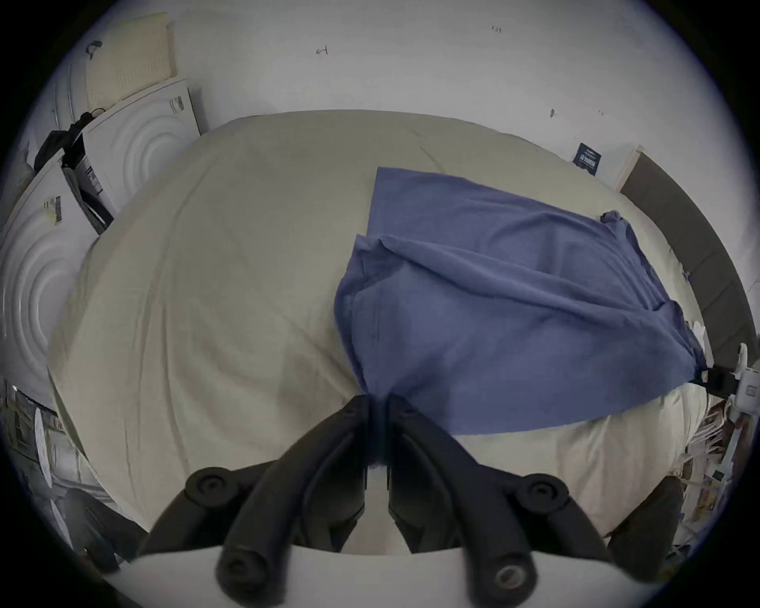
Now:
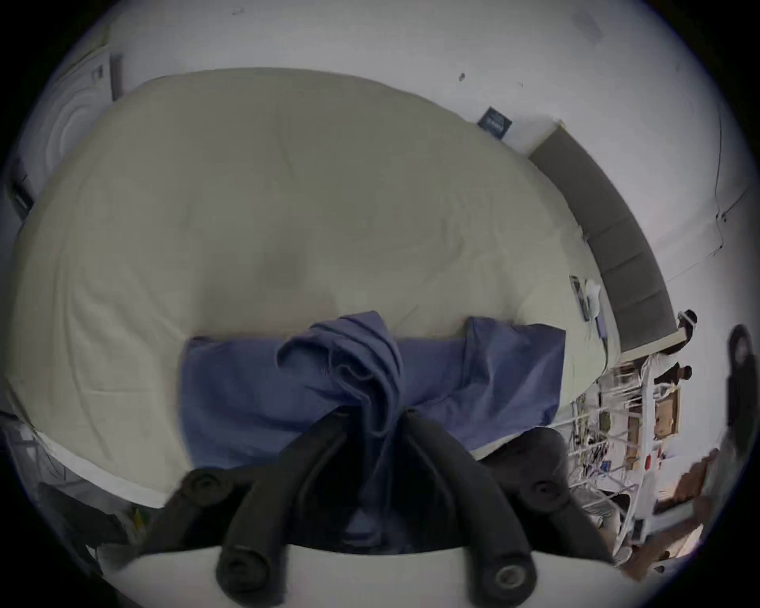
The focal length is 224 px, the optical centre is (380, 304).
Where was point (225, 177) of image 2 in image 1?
[428, 232]
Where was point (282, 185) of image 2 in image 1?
[496, 251]
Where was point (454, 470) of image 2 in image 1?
on the gripper
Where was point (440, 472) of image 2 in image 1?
on the gripper
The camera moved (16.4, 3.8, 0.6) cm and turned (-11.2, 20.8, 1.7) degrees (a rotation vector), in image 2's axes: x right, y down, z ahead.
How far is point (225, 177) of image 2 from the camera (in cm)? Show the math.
Same point in image 1: (428, 232)
Lens distortion: too large to triangulate
Estimated depth ≈ 21.2 cm
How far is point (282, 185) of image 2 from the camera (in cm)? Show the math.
Same point in image 1: (496, 251)
Lens distortion: too large to triangulate
Estimated depth ≈ 23.8 cm
